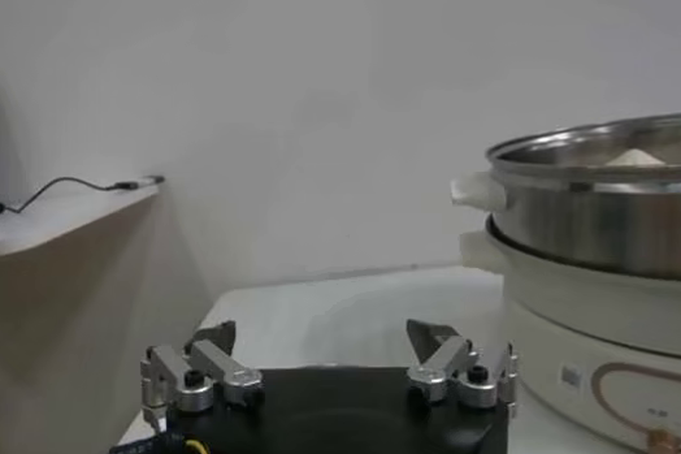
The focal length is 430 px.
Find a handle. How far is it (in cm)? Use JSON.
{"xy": [476, 191], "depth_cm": 38.2}
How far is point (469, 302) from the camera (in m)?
0.59
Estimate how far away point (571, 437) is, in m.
0.33
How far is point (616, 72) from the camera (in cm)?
62.1
